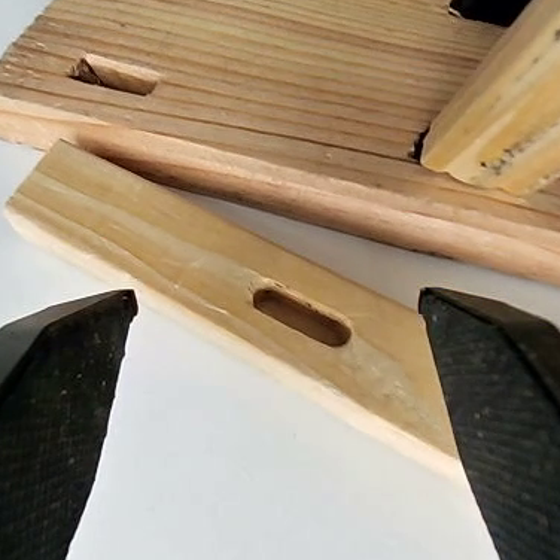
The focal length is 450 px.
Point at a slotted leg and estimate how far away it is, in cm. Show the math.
Pixel: (280, 319)
Endpoints: (229, 349), (285, 250)
Size in the image = sqrt((285 - 229)^2 + (349 - 250)^2) = 114 px
Real size ≈ 3.6 cm
Depth = focal length * real size / size in the image = 450 * 3.6 / 114 = 14.2 cm
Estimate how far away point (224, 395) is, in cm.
14.8
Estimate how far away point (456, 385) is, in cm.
8.3
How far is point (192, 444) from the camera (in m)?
0.140
